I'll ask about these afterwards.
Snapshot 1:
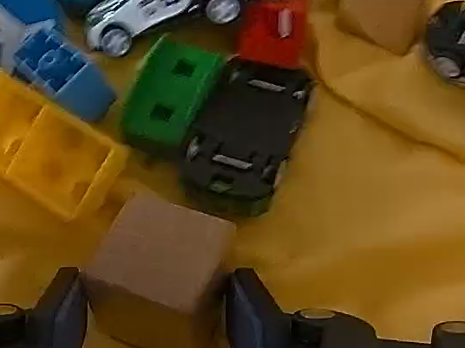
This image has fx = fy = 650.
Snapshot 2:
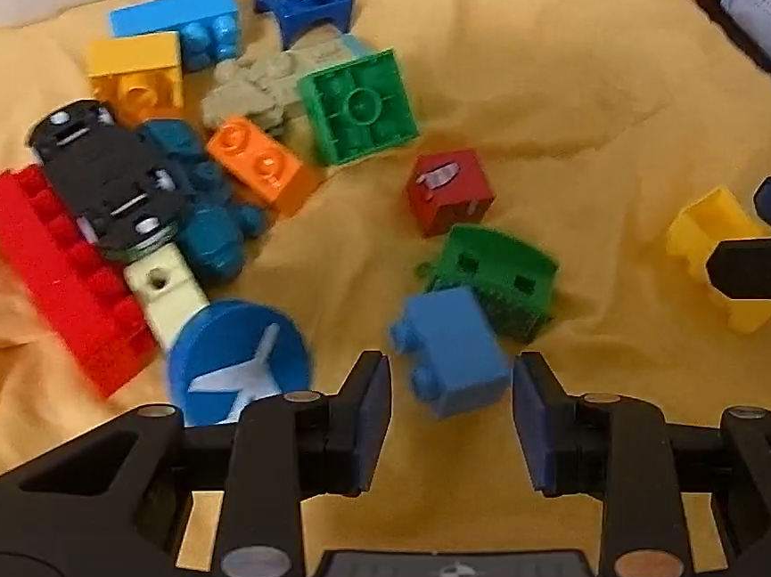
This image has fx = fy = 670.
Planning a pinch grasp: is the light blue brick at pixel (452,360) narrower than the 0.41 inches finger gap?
no
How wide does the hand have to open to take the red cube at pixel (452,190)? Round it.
around 1 inch
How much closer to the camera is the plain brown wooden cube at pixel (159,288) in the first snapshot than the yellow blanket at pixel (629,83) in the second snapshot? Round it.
6 inches
